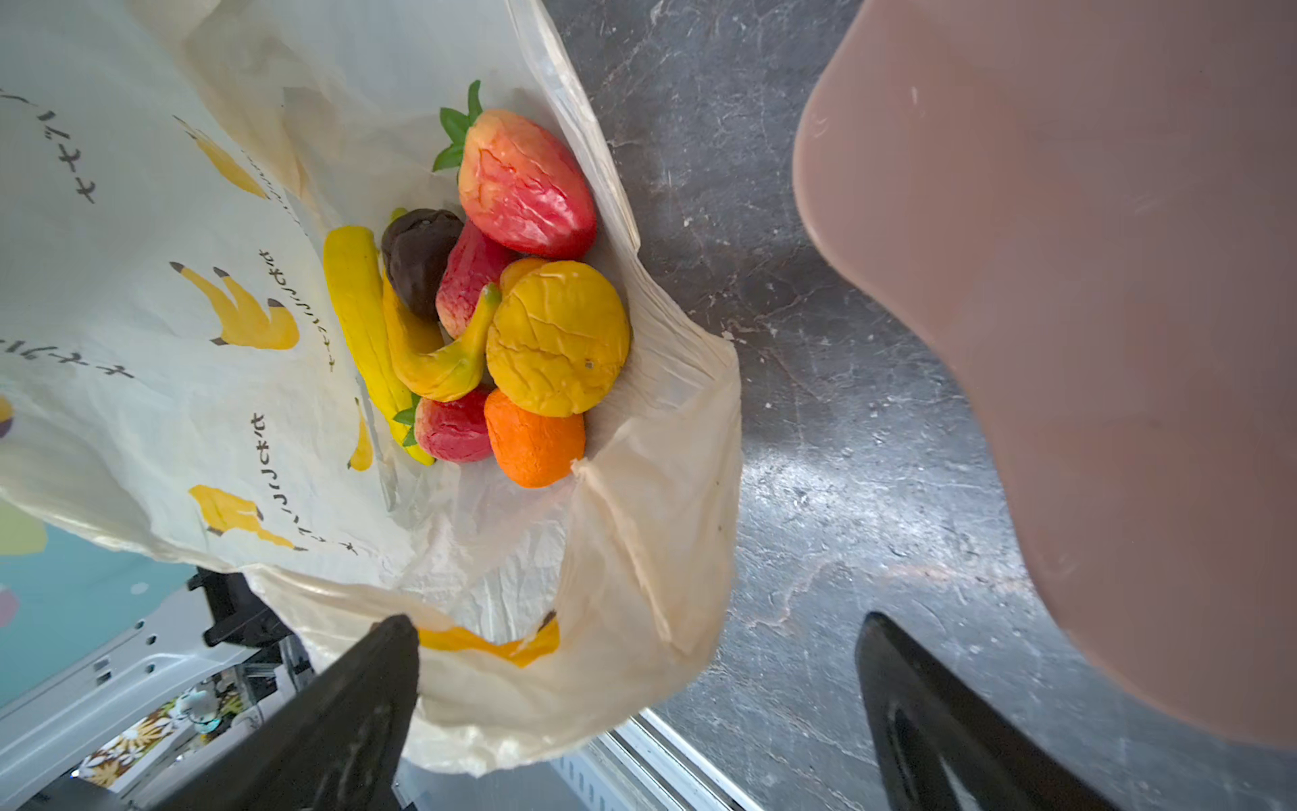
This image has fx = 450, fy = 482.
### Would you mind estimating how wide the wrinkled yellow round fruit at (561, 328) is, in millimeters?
59

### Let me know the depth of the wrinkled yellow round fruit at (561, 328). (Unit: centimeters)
19.5

